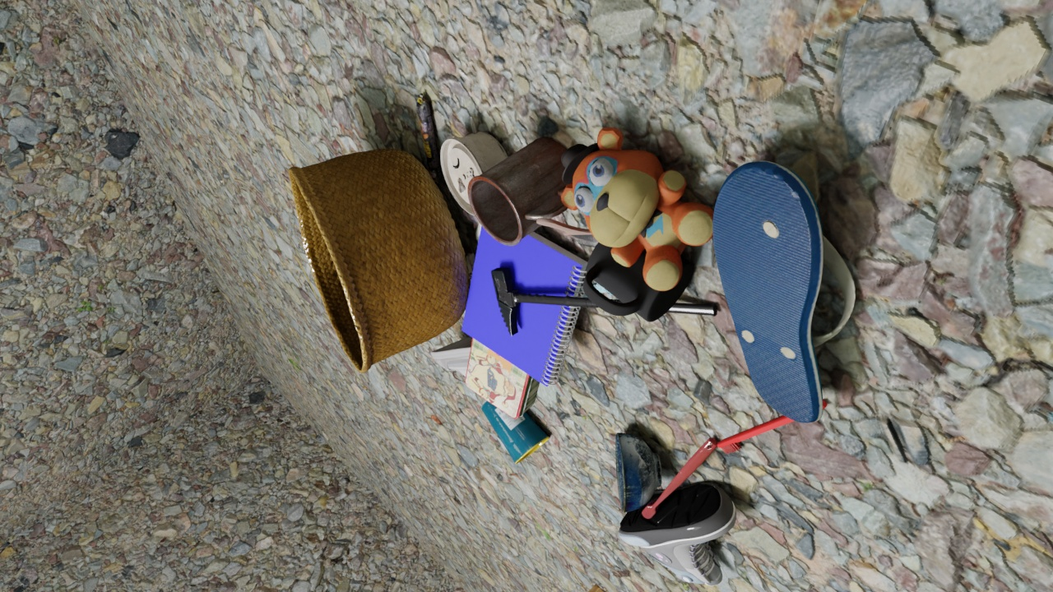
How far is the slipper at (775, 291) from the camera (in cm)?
69.6
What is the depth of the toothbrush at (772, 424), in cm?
86.7
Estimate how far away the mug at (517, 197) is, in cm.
86.4
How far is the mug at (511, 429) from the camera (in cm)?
138.5
